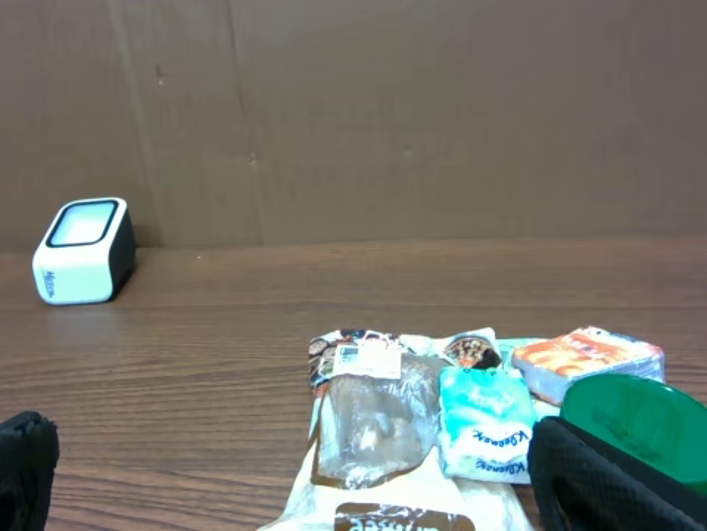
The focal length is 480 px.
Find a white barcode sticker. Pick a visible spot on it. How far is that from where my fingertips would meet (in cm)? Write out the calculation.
Where the fingertips would meet: at (301, 439), depth: about 9.5 cm
White barcode sticker: at (373, 359), depth: about 35.0 cm
Ahead = object depth - fingertip depth = 35.0 - 9.5 = 25.5 cm
Right of the fingertips: about 5.2 cm
Down from the fingertips: about 3.5 cm
Distance = sqrt(ahead^2 + right^2 + down^2) = sqrt(25.5^2 + 5.2^2 + 3.5^2) = 26.3 cm
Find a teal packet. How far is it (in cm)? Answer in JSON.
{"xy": [488, 413], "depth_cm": 26.8}
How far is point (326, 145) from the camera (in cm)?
59.0
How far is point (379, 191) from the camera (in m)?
0.603
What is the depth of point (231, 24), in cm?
54.8
